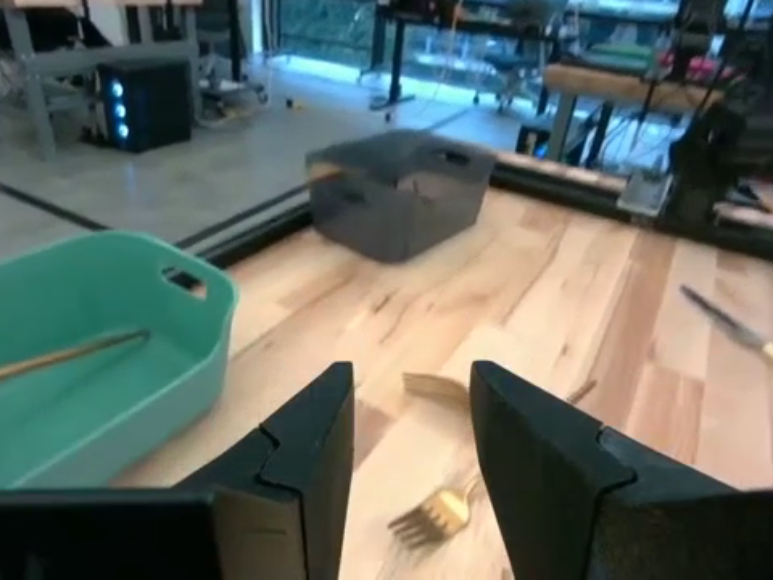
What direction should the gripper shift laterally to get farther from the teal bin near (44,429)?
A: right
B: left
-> A: right
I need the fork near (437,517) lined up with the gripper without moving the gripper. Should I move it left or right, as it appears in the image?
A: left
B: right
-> A: left
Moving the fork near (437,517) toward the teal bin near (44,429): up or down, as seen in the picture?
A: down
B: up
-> B: up
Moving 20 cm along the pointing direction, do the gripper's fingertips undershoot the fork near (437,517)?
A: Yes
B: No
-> B: No
